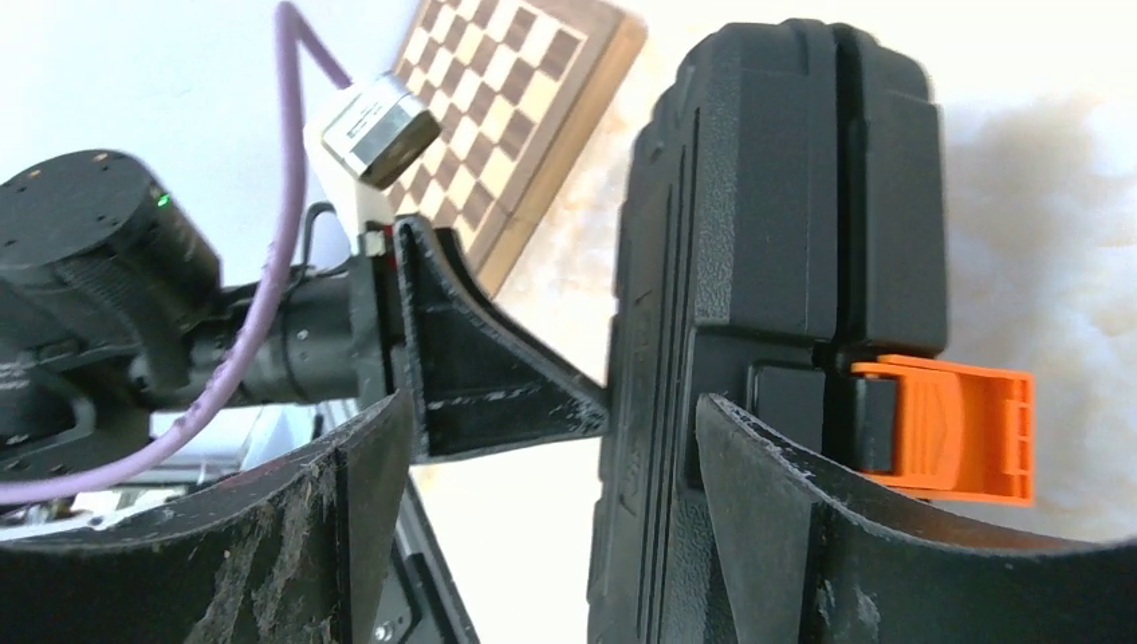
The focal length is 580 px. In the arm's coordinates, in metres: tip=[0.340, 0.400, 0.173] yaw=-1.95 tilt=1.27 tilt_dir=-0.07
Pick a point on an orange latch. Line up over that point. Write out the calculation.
Orange latch: at (964, 405)
Spot straight below the gripper: (651, 420)
Error right in the picture ≈ 0.075 m
Error up in the picture ≈ 0.002 m
Picture right, in the arm's axes = (cos(yaw), sin(yaw)) = (cos(-1.95), sin(-1.95)) = (-0.370, -0.929)
Picture up, in the arm's axes = (-sin(yaw), cos(yaw)) = (0.929, -0.370)
Move = error right × picture right + error up × picture up = 0.075 × (-0.370, -0.929) + 0.002 × (0.929, -0.370) = (-0.026, -0.070) m
New position = tip + move = (0.340, 0.400) + (-0.026, -0.070) = (0.314, 0.330) m
Distance to move = √((-0.026)² + (-0.070)²) = 0.075 m
Already lined up (within 0.02 m)? 0.075 ≥ 0.02, so no
